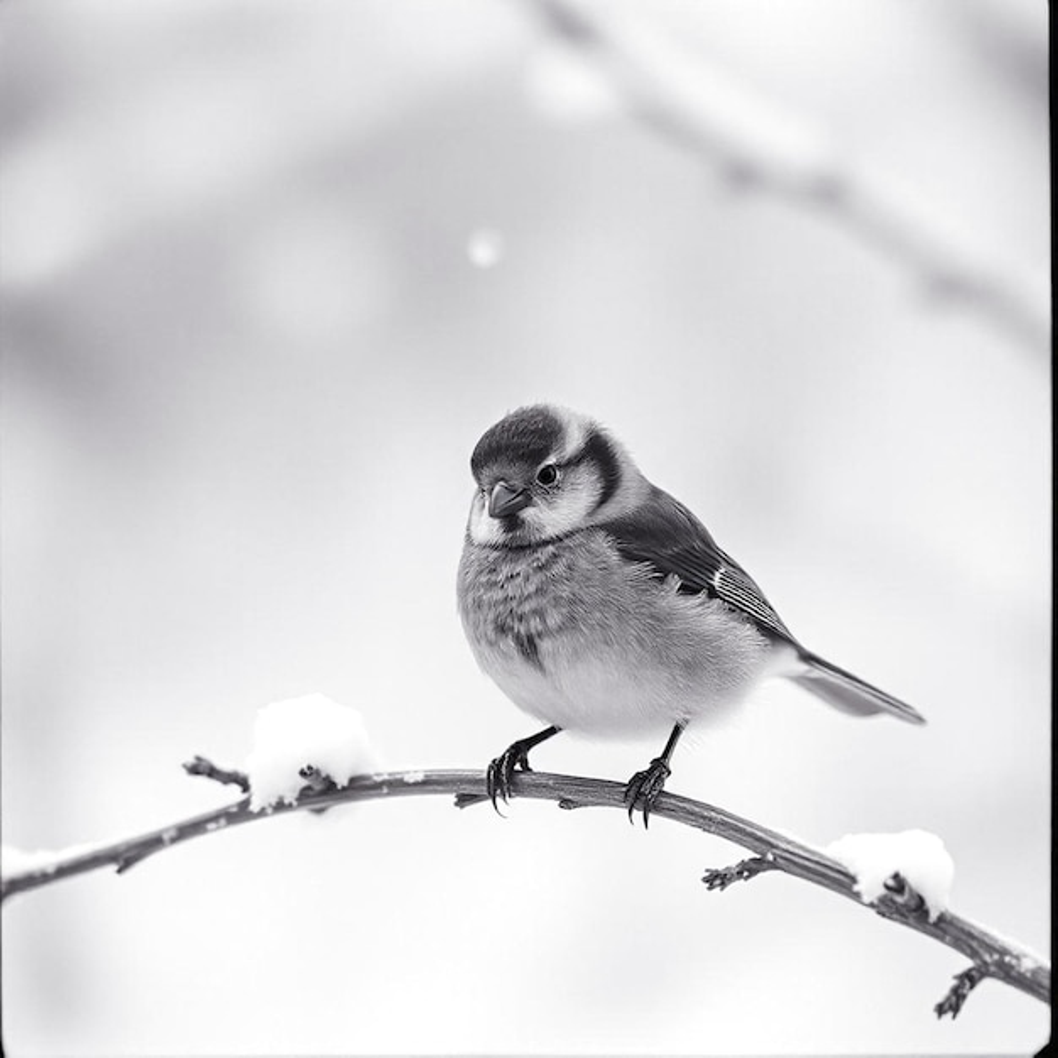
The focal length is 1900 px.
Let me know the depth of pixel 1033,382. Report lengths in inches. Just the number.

15.6

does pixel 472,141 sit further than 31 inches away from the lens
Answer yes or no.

No

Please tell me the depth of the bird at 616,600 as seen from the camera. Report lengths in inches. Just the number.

16.1

